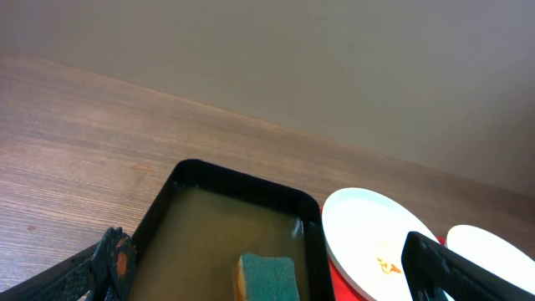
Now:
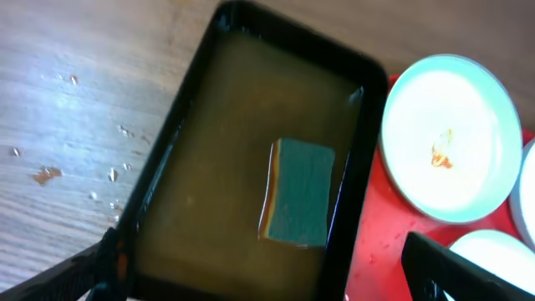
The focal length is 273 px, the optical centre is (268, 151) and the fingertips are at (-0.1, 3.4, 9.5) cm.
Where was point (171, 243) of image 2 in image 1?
out of view
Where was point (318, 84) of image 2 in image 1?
[263, 219]
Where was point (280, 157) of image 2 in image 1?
[243, 271]
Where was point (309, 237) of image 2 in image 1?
out of view
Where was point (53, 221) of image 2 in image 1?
out of view
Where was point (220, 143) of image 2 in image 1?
[181, 273]
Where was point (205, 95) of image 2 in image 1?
[163, 234]
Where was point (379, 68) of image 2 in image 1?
[308, 195]
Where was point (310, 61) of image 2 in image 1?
[254, 202]
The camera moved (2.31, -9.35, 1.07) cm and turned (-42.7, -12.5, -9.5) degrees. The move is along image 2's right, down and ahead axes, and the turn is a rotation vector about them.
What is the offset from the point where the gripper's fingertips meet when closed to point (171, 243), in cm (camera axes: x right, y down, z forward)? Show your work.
In image 1: out of view, so can't triangulate
Depth by eye: about 23.4 cm
Right of the camera = (x - centre x) * depth / focal length = (171 - 268) * 23.4 / 273 = -8.3 cm
Down from the camera = (y - centre y) * depth / focal length = (243 - 151) * 23.4 / 273 = 7.9 cm
Offset = (right, down, depth) - fingertips = (-8.3, 7.9, 23.4) - (-0.1, 3.4, 9.5) = (-8.2, 4.5, 13.9) cm
Between the fingers? no
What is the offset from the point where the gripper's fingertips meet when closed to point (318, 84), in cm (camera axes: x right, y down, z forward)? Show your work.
In image 1: (263, 219)
Lens distortion: small
Corrected for the turn = (263, 219) rotated by (42.7, 12.5, 9.5) degrees = (335, 5)
Disparity in y = 5 - 84 = -79 px
Pixels from centre = 5 - 151 = -146 px
Depth = (focal length * move down - pixels from centre * move ahead) / disparity = (273 * (-9.35) - (-146) * 1.07) / (-79) = (-2552.55 - (-156.22)) / (-79) = -2396.33 / (-79) = 30.3 cm
Right of the camera = (x - centre x) * depth / focal length = (318 - 268) * 30.3 / 273 = 5.5 cm
Down from the camera = (y - centre y) * depth / focal length = (84 - 151) * 30.3 / 273 = -7.4 cm
Offset = (right, down, depth) - fingertips = (5.5, -7.4, 30.3) - (-0.1, 3.4, 9.5) = (5.6, -10.8, 20.8) cm
Between the fingers? no
